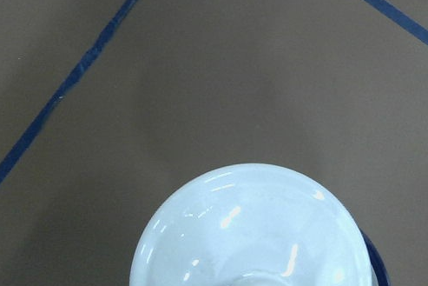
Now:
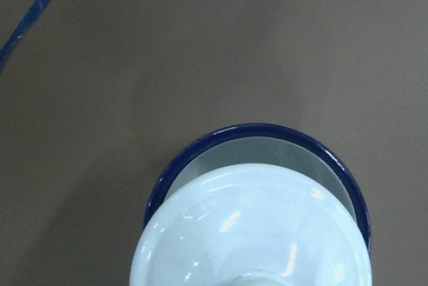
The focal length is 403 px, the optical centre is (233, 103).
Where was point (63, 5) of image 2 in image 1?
[103, 69]
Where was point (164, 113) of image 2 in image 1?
[193, 172]
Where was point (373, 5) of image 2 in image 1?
[390, 75]
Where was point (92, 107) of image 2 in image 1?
[126, 164]
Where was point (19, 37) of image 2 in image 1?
[60, 98]
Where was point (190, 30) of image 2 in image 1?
[219, 95]
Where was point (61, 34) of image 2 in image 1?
[99, 95]
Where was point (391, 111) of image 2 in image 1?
[408, 175]
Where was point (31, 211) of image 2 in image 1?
[64, 263]
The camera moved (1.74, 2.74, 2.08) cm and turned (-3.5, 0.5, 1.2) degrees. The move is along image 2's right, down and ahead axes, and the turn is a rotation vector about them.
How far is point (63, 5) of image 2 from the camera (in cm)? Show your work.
Same point in image 1: (103, 69)
Lens distortion: small
Corrected for the turn = (103, 69) rotated by (3.5, -0.5, -1.2) degrees = (97, 47)
Shift in y = 47 − 5 = 42 px
Pixels from centre = 47 − 103 = -56 px
Depth = (focal length × move down − pixels from centre × move ahead) / shift = (403 × 2.74 − (-56) × 2.08) / 42 = (1104.22 − (-116.48)) / 42 = 1220.7 / 42 = 29.1 cm
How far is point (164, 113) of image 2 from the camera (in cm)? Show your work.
Same point in image 1: (193, 172)
Lens distortion: small
Corrected for the turn = (193, 172) rotated by (3.5, -0.5, -1.2) degrees = (191, 148)
Shift in y = 148 − 113 = 35 px
Pixels from centre = 148 − 103 = 45 px
Depth = (focal length × move down − pixels from centre × move ahead) / shift = (403 × 2.74 − 45 × 2.08) / 35 = (1104.22 − 93.6) / 35 = 1010.62 / 35 = 28.9 cm
